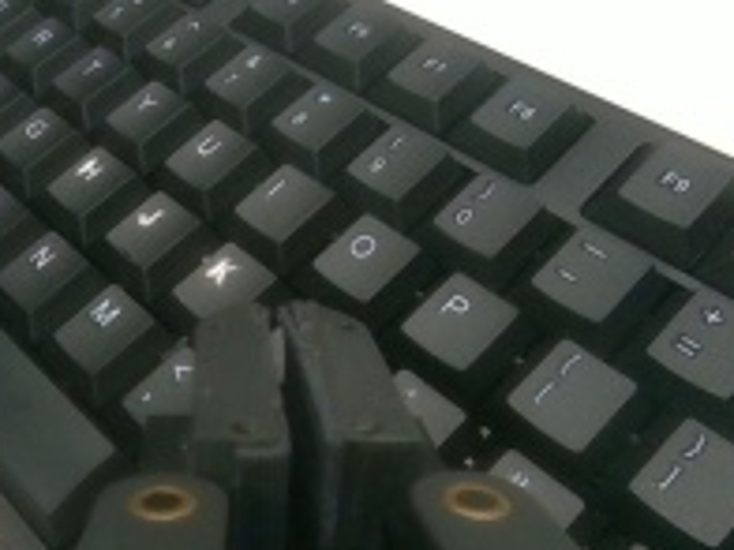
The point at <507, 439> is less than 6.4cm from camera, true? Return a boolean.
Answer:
false
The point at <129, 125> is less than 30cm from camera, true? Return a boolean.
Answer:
true
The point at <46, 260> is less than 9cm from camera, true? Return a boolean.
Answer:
false
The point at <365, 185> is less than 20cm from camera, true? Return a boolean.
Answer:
true
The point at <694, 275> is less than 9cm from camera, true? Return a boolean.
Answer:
false
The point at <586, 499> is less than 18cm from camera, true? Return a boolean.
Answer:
true
